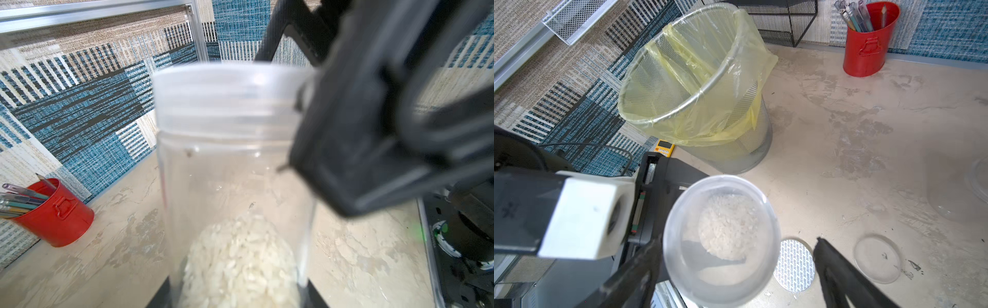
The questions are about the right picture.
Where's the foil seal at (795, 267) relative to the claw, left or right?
I'd say right.
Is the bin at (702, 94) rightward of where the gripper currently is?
No
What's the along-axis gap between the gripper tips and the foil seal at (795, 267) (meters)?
Roughly 0.149 m.
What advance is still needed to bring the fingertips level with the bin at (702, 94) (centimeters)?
17.6 cm along the approach axis.
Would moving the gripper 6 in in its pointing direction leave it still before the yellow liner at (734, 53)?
Yes
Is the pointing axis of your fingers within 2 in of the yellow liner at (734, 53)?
No
